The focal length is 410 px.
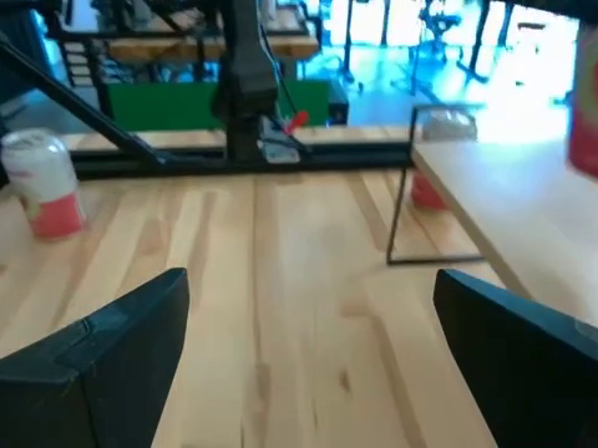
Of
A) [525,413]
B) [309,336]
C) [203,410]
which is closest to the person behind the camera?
[525,413]

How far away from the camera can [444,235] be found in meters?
0.502

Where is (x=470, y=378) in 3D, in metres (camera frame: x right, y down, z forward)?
(0.039, 0.036, 0.094)

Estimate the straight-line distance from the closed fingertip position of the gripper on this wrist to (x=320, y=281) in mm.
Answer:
325

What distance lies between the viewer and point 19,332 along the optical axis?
14.28 inches

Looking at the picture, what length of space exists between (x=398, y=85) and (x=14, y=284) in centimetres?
399.9

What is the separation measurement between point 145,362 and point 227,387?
0.885ft

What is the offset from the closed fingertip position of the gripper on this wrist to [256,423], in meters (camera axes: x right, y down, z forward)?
(-0.039, 0.131, 0.191)

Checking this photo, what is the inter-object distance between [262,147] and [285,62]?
3.429 ft

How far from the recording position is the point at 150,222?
0.517m

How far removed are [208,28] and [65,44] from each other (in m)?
0.591

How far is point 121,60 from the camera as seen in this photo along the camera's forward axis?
152.9cm

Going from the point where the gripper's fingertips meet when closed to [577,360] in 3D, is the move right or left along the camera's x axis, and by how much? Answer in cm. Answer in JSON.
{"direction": "right", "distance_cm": 3.7}

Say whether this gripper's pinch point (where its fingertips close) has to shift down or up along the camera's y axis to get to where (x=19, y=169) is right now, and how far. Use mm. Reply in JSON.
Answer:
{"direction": "up", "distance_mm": 76}

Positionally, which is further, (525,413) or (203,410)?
(203,410)

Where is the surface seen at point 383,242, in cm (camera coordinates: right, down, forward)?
(10.0, 2.1, 48.9)

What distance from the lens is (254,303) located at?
40.3cm

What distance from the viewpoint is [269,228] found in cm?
51.0

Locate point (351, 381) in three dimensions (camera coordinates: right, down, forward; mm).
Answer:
(43, 128, 332)

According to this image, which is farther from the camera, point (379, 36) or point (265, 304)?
point (379, 36)

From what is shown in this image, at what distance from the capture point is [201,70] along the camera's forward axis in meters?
1.528

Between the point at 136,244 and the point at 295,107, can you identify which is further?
the point at 295,107

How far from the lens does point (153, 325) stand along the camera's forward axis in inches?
3.18

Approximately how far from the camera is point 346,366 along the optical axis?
345 mm

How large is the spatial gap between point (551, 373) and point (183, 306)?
7.8 centimetres

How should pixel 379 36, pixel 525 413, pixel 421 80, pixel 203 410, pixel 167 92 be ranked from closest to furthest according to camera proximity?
pixel 525 413 → pixel 203 410 → pixel 167 92 → pixel 421 80 → pixel 379 36

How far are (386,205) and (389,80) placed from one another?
3881 mm
